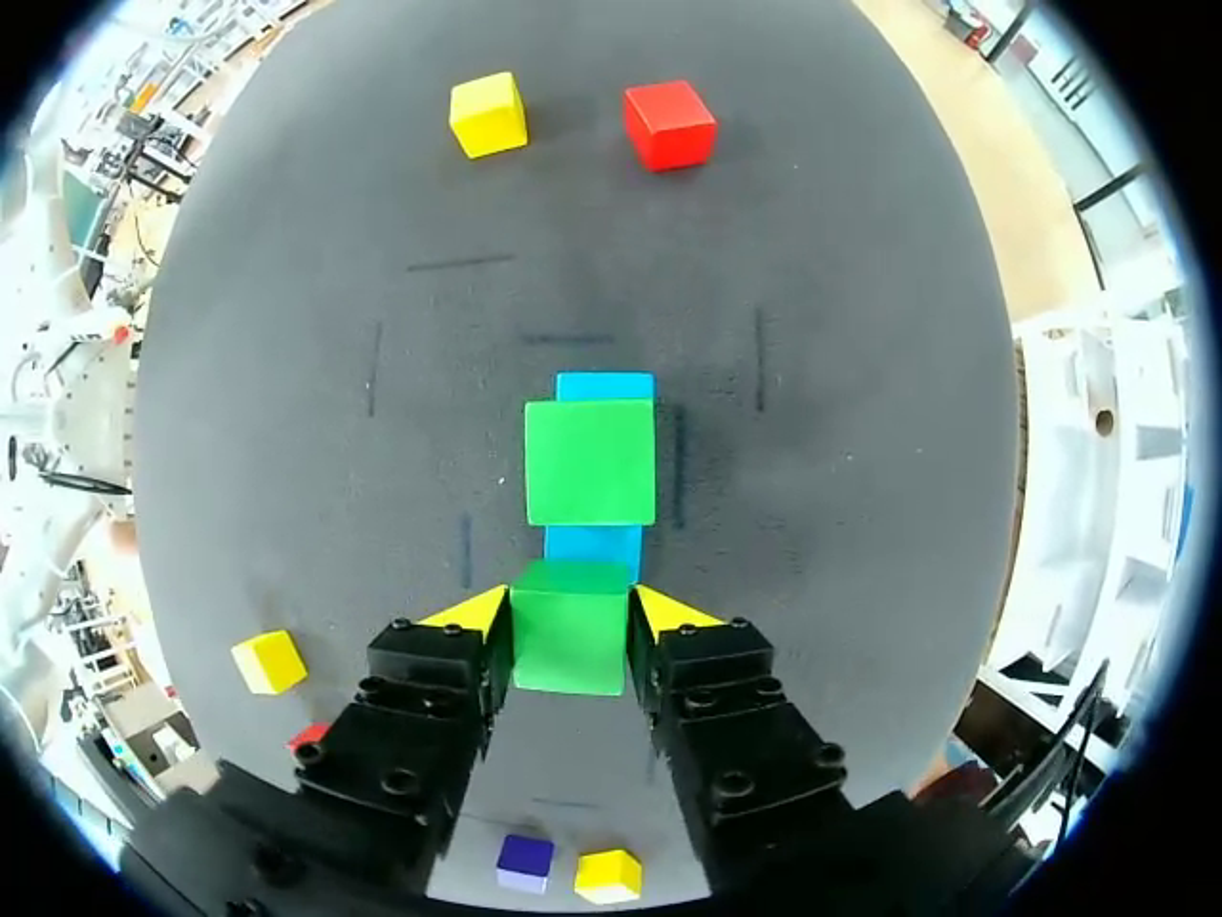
Find the true width of the green cube @ (587, 447).
Approximately 3.0 cm.
How far away from the viewer does the red cube @ (673, 128) sit?
Approximately 12.1 cm.
Given the green cube @ (587, 447) and the yellow cube @ (485, 106), return the one farther from the camera.
The yellow cube.
